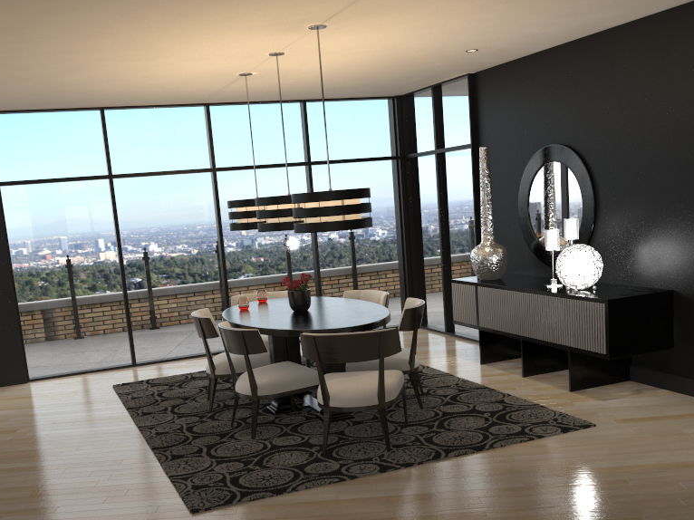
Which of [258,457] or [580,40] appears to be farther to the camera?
[580,40]

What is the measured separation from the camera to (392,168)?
967 cm

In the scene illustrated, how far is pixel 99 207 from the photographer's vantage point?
8451 millimetres

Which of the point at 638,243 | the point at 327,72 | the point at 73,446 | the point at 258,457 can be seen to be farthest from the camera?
the point at 327,72

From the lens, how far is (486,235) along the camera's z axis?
7460mm

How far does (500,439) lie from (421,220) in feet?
15.4

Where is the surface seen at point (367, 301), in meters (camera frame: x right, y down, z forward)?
(0.18, 0.36, 7.05)

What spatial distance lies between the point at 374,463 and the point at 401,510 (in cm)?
74

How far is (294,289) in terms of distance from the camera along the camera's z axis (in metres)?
6.31

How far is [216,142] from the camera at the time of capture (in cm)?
887

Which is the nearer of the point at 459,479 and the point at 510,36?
the point at 459,479

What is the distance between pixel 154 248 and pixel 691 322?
5.43 meters

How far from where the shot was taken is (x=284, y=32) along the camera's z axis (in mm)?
5494

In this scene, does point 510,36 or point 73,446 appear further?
point 510,36

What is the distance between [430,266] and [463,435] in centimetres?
428

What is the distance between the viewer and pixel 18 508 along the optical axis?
450cm

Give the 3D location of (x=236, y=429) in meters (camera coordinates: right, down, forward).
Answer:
(-0.81, 1.24, 5.75)

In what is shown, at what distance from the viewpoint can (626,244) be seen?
6.36 metres

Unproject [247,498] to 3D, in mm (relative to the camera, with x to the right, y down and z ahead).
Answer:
(-556, 1333, 4361)

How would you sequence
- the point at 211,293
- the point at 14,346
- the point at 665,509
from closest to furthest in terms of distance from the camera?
the point at 665,509, the point at 14,346, the point at 211,293

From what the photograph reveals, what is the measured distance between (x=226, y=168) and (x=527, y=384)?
418cm

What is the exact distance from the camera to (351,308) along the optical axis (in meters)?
6.25

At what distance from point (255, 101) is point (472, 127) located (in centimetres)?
241
